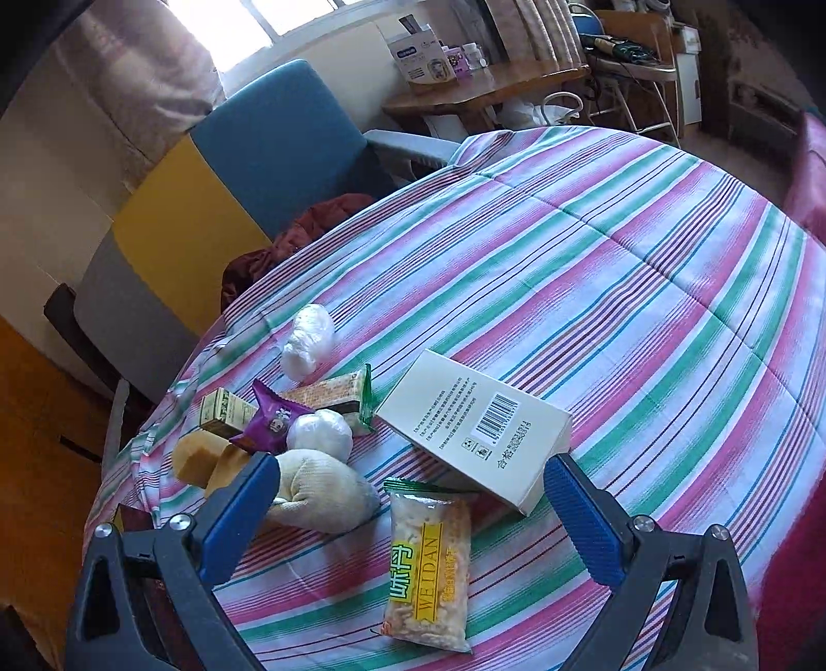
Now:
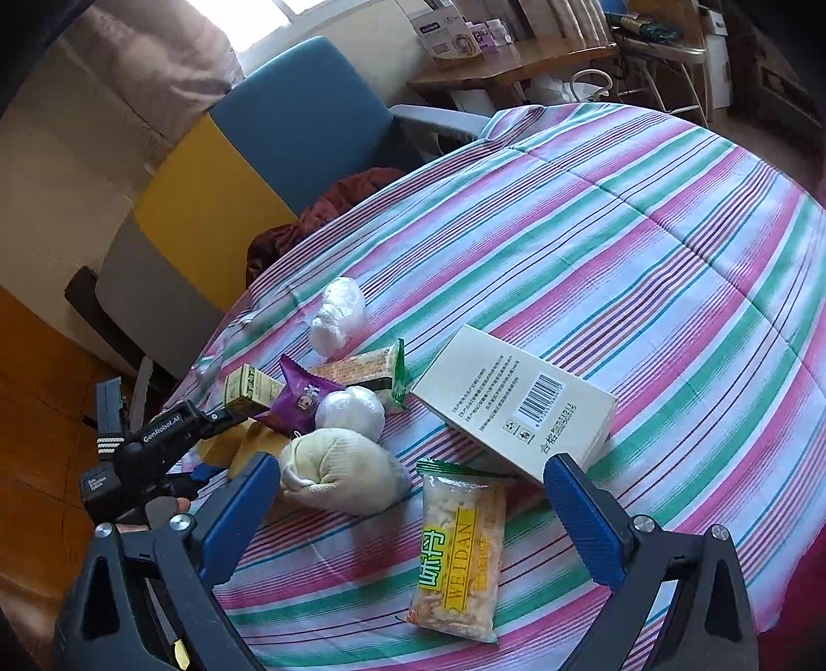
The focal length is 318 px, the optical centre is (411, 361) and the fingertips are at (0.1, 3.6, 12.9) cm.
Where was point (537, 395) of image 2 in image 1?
[494, 414]
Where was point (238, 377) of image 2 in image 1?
[213, 400]
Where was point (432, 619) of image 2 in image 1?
[405, 630]
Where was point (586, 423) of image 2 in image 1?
[541, 439]
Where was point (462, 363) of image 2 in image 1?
[423, 386]
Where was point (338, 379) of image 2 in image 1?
[308, 403]
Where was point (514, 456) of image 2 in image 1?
[473, 472]
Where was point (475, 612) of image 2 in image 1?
[446, 623]
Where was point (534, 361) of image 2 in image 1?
[491, 382]
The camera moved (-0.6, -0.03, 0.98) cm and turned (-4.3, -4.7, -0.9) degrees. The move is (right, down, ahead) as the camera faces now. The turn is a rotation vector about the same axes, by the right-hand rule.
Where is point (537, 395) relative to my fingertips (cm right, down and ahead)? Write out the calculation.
In image 1: (494, 414)
Lens distortion: too large to triangulate
Depth ≈ 13.8 cm
Right of the camera ≈ 5.9 cm
Down from the camera ≈ 1.6 cm
Offset = (right, down, depth) − fingertips = (5.9, 1.6, 13.8) − (0.1, 3.6, 12.9) = (5.8, -2.0, 0.9) cm
Between the fingers? no
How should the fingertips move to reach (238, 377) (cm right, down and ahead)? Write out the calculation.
In image 1: (213, 400)
Lens distortion: too large to triangulate
Depth ≈ 23.2 cm
Right of the camera ≈ -14.0 cm
Down from the camera ≈ 1.3 cm
Offset = (right, down, depth) − fingertips = (-14.0, 1.3, 23.2) − (0.1, 3.6, 12.9) = (-14.1, -2.3, 10.3) cm
Between the fingers? no
